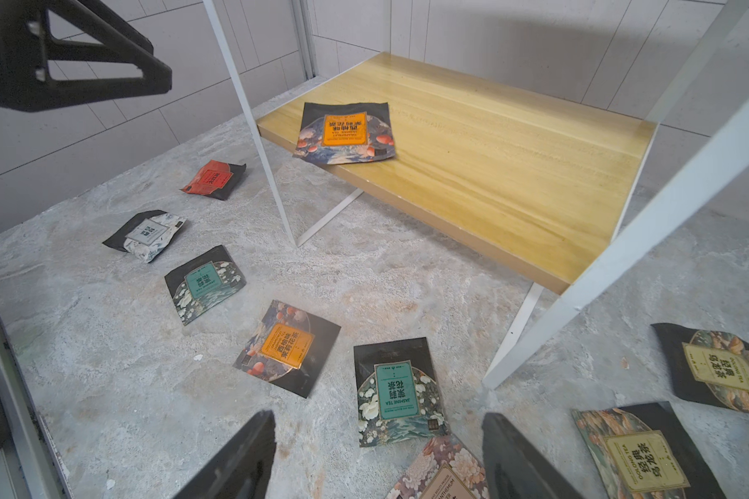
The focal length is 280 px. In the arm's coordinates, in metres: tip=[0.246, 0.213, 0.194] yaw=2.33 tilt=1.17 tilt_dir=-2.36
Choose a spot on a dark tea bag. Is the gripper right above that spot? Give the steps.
Dark tea bag: pixel (285, 354)
Spot straight below the gripper: (388, 482)
Gap right in the picture ≈ -0.110 m
Gap up in the picture ≈ 0.105 m
Picture right, in the arm's axes = (cos(yaw), sin(yaw)) = (cos(2.33), sin(2.33)) = (-0.688, 0.725)
Picture up, in the arm's axes = (-sin(yaw), cos(yaw)) = (-0.725, -0.688)
Move = gap right · picture right + gap up · picture up = -0.110 · (-0.688, 0.725) + 0.105 · (-0.725, -0.688) = (0.000, -0.152) m
Goal = tip + move = (0.246, 0.213) + (0.000, -0.152) = (0.246, 0.061) m
Length of the move = √(0.000² + (-0.152)²) = 0.152 m
Lined up (within 0.02 m)? 0.152 ≥ 0.02, so no
